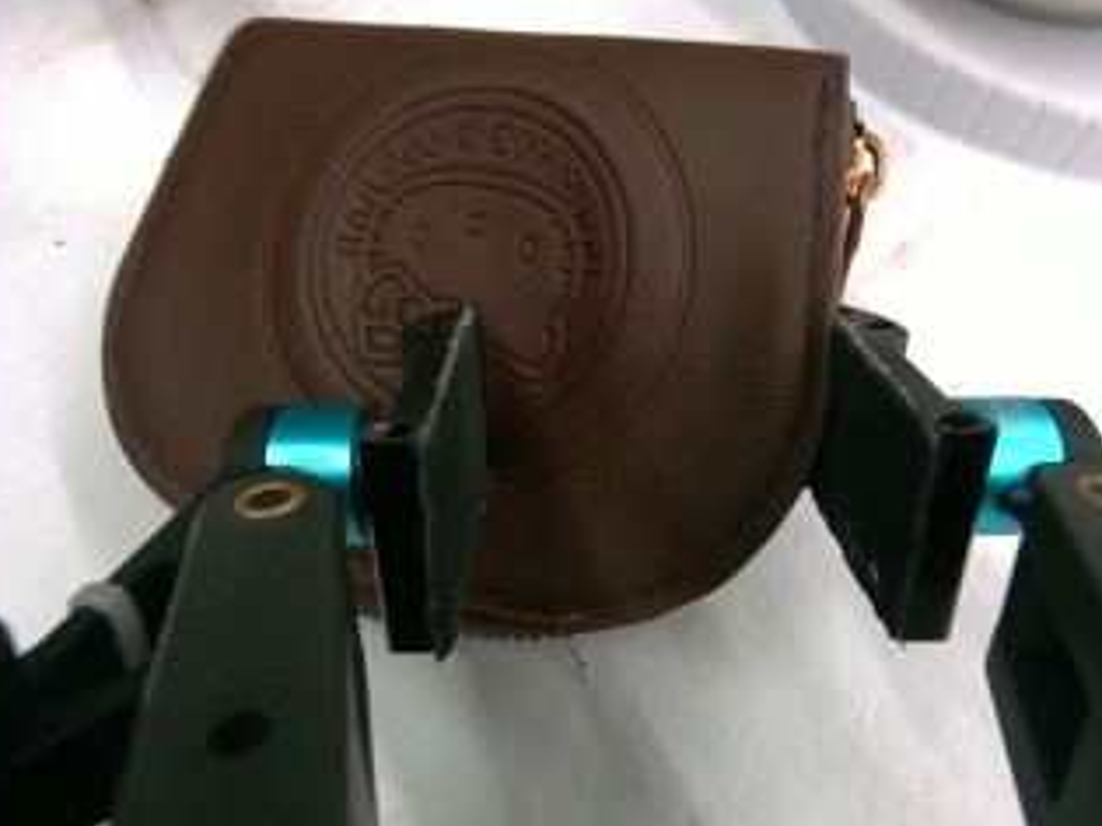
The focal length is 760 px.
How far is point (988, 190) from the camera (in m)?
0.162
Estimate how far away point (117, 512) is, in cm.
12.7
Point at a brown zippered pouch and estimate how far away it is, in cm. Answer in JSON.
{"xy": [582, 183], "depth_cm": 10.1}
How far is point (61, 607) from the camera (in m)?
0.119
